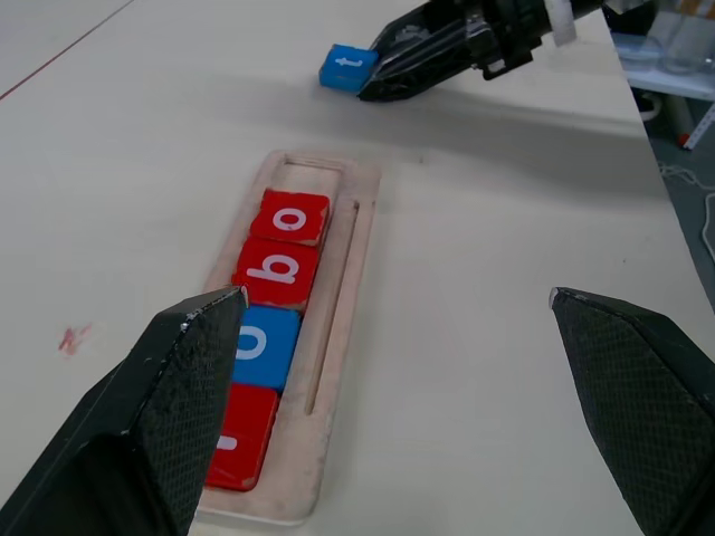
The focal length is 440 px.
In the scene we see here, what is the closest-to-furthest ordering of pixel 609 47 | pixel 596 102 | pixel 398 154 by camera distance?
pixel 398 154, pixel 596 102, pixel 609 47

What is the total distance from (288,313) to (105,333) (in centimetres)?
6.5

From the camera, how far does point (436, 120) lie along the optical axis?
26.0cm

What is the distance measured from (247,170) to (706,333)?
0.706 ft

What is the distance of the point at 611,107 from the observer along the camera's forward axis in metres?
0.290

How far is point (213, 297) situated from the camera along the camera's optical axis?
0.087m

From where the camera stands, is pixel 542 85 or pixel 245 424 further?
pixel 542 85

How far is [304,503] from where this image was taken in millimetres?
127

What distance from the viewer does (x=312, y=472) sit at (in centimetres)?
13.2

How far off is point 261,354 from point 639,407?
0.368 ft

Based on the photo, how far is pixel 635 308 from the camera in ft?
0.261

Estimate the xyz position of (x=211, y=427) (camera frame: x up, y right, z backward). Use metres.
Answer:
(-0.029, -0.027, -0.081)

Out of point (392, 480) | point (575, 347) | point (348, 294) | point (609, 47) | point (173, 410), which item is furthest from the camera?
point (609, 47)

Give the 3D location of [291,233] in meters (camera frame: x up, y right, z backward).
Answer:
(0.015, -0.028, -0.185)

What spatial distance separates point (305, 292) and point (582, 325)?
0.339ft

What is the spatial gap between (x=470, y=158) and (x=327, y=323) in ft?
0.436

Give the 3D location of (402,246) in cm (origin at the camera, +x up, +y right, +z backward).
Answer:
(1.1, 2.0, -19.7)

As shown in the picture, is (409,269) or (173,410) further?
(409,269)

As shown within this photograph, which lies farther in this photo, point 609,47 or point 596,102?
point 609,47

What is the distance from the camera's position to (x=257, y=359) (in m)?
0.150

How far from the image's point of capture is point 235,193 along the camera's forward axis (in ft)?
0.678

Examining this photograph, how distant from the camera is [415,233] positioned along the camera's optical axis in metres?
0.202

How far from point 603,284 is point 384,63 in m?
0.173
